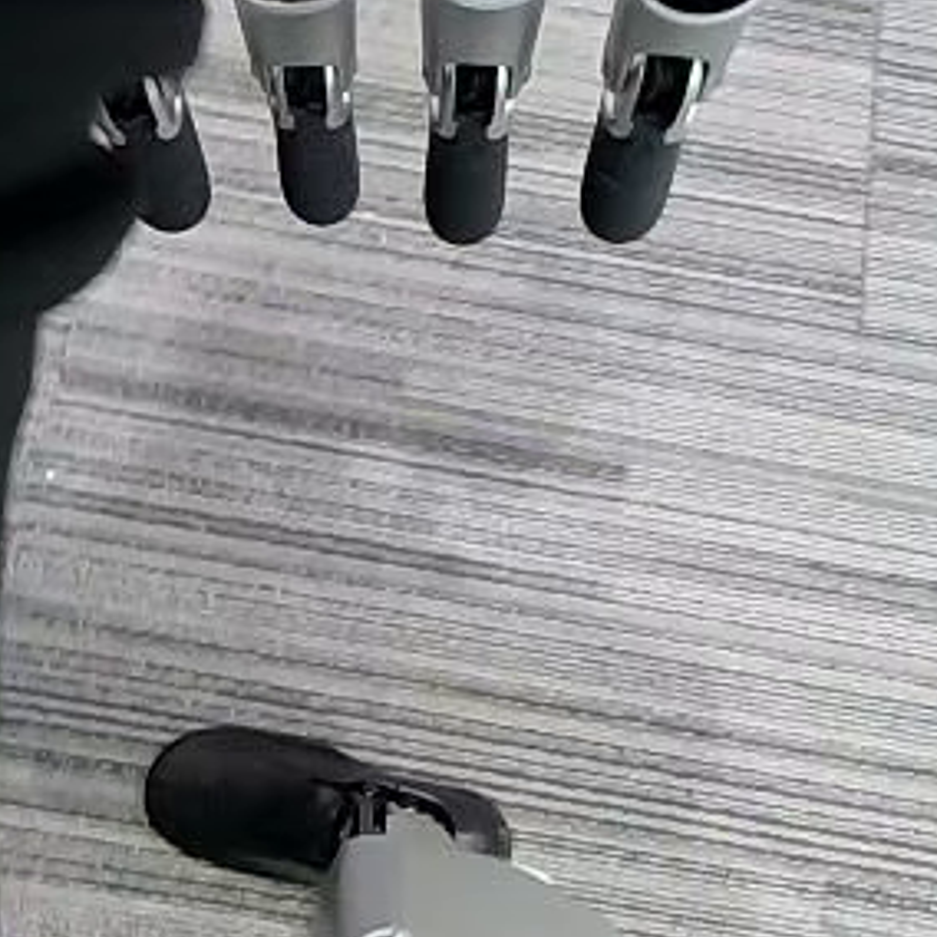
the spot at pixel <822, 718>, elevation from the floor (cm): 0.0
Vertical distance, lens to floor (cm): 55.9
